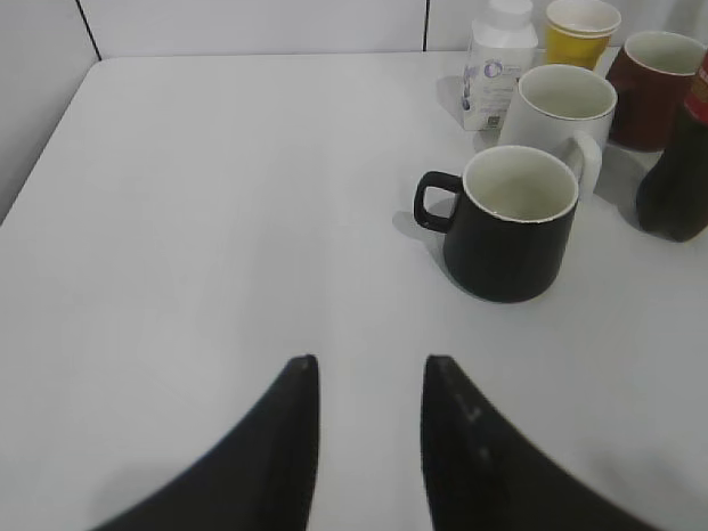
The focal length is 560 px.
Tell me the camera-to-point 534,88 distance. The distance between the lens and point 534,88 is 49 centimetres.
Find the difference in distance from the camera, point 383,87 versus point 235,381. In this image, point 383,87 is behind point 235,381 by roughly 24 centimetres.
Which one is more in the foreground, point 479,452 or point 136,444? Looking at point 479,452 and point 136,444, what sits nearer the lens is point 479,452.
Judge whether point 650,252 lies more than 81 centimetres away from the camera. no
